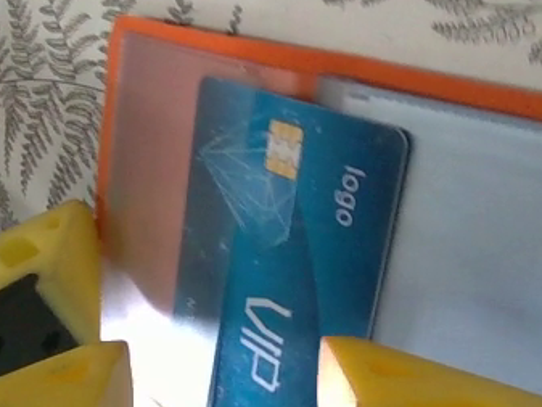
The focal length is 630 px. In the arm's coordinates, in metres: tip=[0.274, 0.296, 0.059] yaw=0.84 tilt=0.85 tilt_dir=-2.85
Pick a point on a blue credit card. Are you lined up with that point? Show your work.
Blue credit card: at (293, 243)
Going straight down, the gripper lands at: (368, 304)
Gap right in the picture ≈ -0.018 m
Gap up in the picture ≈ 0.009 m
Picture right, in the arm's axes = (cos(yaw), sin(yaw)) = (cos(0.84), sin(0.84)) = (0.667, 0.745)
Picture up, in the arm's axes = (-sin(yaw), cos(yaw)) = (-0.745, 0.667)
Move = gap right · picture right + gap up · picture up = -0.018 · (0.667, 0.745) + 0.009 · (-0.745, 0.667) = (-0.019, -0.007) m
Target = tip + move = (0.274, 0.296) + (-0.019, -0.007) = (0.255, 0.289) m
Distance to move = √((-0.019)² + (-0.007)²) = 0.02025 m
Lined up (within 0.02 m)? 0.02025 ≥ 0.02, so no
